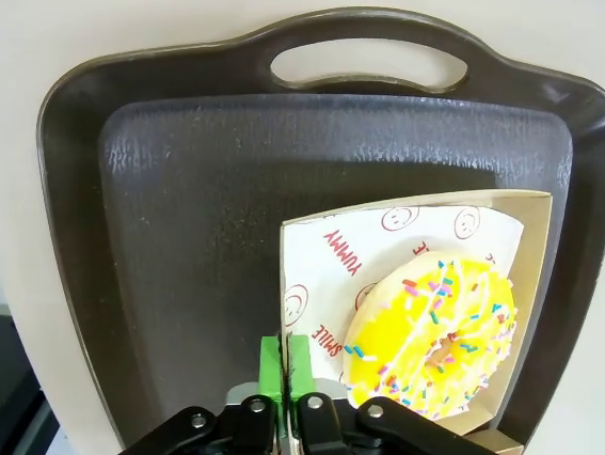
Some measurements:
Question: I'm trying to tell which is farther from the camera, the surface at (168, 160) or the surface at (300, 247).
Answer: the surface at (168, 160)

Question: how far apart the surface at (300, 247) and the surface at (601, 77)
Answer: 8.0 inches

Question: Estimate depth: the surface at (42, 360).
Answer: 7.9 inches

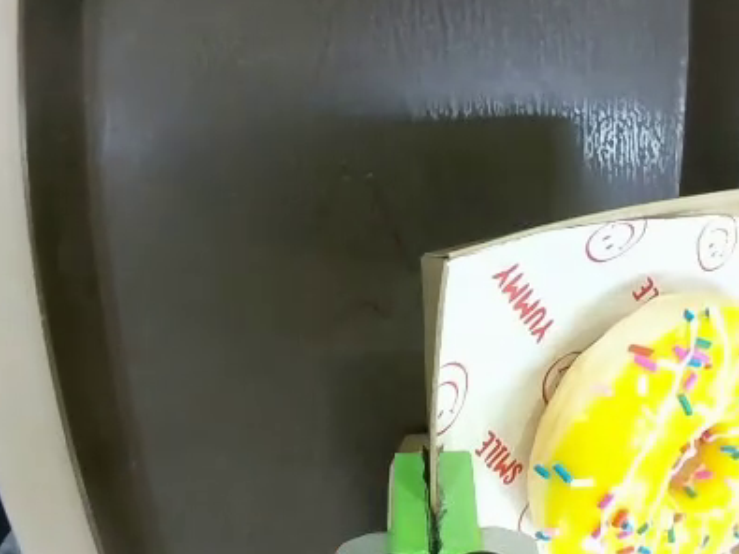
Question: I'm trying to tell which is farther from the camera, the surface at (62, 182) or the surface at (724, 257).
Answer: the surface at (62, 182)

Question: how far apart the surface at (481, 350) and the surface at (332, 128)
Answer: 5.7 inches

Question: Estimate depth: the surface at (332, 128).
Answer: 10.3 inches

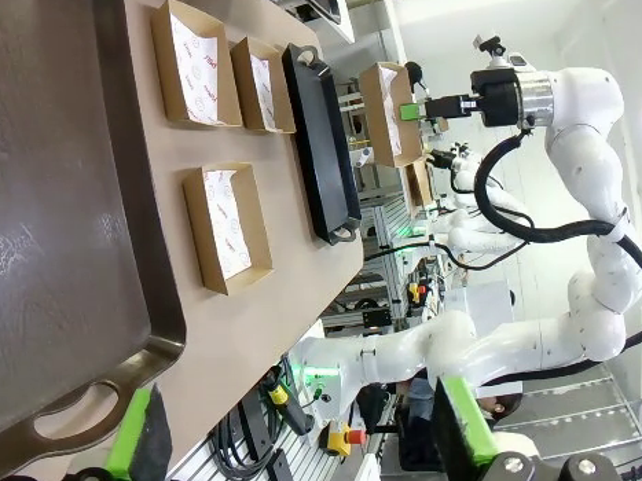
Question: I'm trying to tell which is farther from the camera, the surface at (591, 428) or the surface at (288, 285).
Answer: the surface at (591, 428)

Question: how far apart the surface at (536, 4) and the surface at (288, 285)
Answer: 167.0 inches

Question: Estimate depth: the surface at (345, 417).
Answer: 48.5 inches

